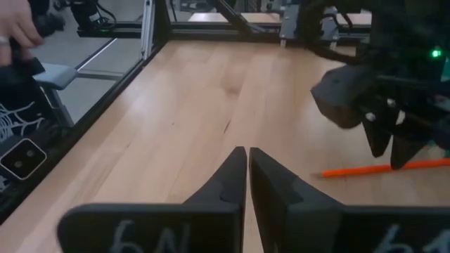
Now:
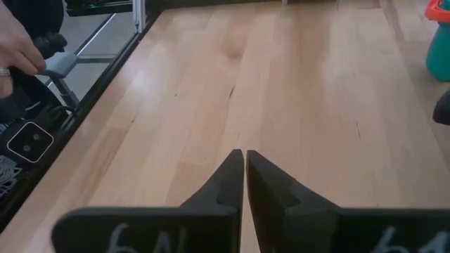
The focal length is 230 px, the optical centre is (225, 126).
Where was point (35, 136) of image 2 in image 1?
[29, 153]
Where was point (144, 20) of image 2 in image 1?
[150, 48]
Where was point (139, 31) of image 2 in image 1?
[144, 58]
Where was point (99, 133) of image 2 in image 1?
[93, 155]
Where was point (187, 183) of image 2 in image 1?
hidden
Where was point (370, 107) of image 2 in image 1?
[357, 151]
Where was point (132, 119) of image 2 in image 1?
[128, 143]
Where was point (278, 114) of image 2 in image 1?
[269, 151]
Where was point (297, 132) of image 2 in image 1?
hidden
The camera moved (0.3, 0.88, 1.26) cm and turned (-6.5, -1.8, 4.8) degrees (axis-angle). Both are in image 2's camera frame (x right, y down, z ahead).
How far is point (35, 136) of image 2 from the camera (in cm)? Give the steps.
Match in image 1: (29, 153)
Lens distortion: small
With the camera's turn undone = (29, 153) rotated by (6.5, 1.8, -4.8) degrees = (45, 142)
Shift in x = 45 - 35 = 10 px
Pixels from centre = 45 - 225 = -180 px
Depth = (focal length × move right - pixels from centre × move ahead) / shift = (230 × 0.3 - (-180) × 1.26) / 10 = (69 - (-226.8)) / 10 = 295.8 / 10 = 29.6 cm
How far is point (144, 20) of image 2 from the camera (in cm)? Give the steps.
Match in image 1: (150, 48)
Lens distortion: small
With the camera's turn undone = (150, 48) rotated by (6.5, 1.8, -4.8) degrees = (147, 25)
Shift in y = 25 - 20 = 5 px, too small to triangulate
Depth by eye ≈ 52.9 cm
